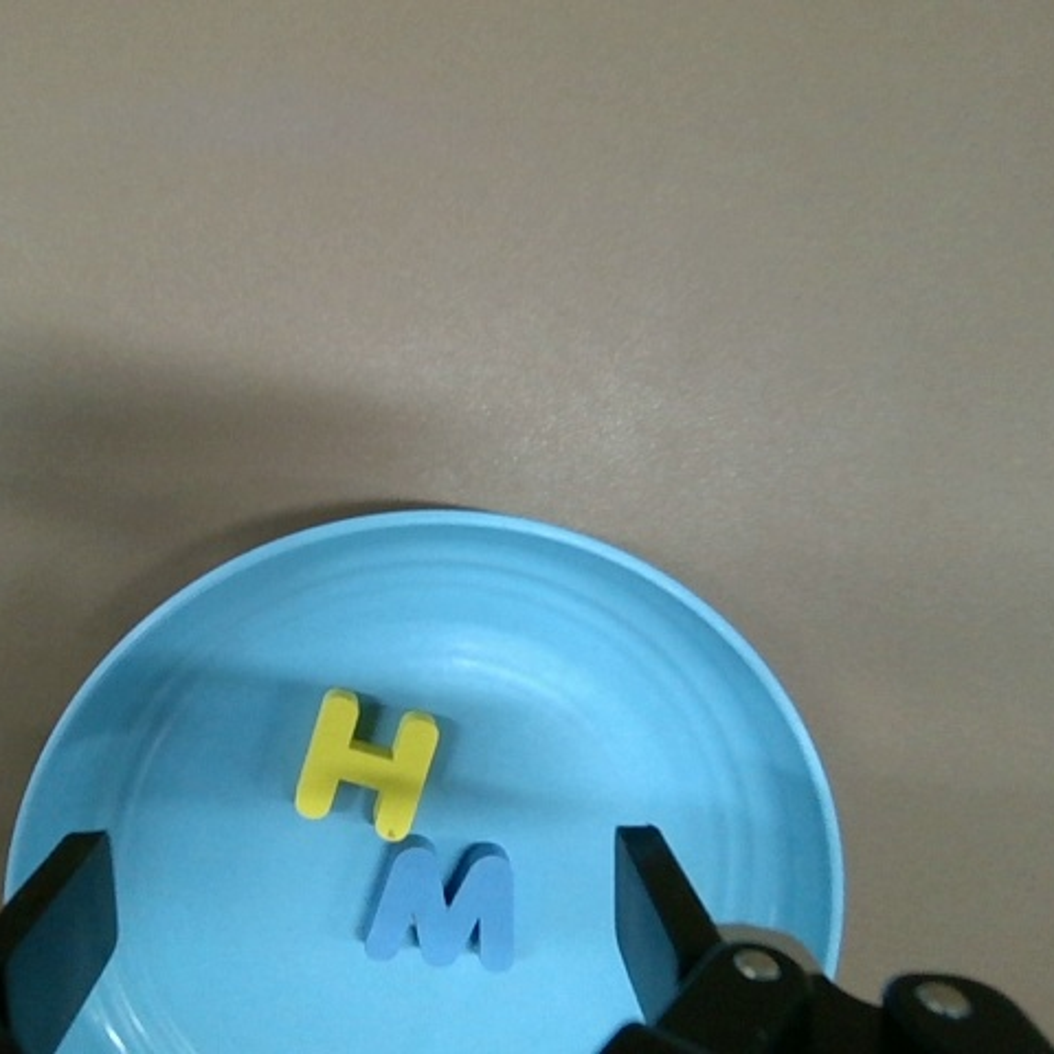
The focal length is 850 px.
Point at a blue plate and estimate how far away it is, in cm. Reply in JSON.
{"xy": [596, 701], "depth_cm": 21.4}
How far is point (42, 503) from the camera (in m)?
0.21
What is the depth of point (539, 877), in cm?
21.9
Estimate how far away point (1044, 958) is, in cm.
23.5
